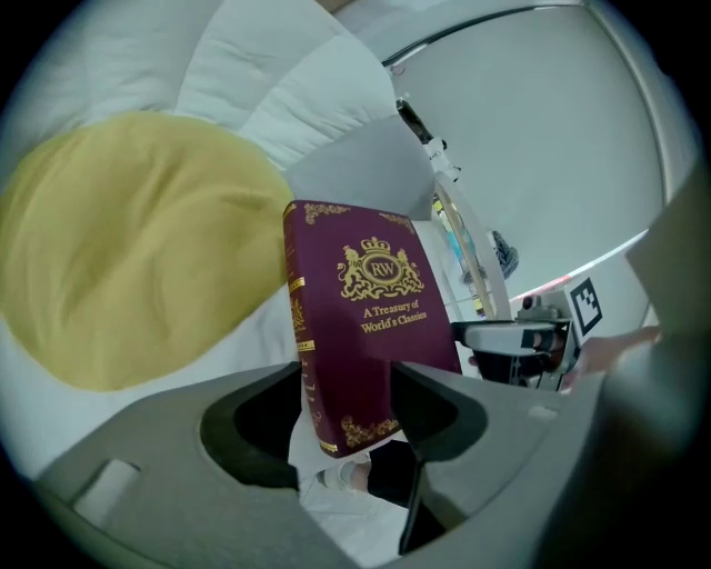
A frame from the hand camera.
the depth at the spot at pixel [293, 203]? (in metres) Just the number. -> 0.139
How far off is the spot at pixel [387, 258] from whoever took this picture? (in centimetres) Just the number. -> 14.8
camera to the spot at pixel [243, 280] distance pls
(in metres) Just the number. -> 0.155
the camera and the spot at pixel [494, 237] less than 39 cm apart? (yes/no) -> No.
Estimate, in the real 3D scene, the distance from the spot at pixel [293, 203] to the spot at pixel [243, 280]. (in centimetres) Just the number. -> 9.4
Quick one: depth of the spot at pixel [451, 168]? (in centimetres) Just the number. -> 64.7
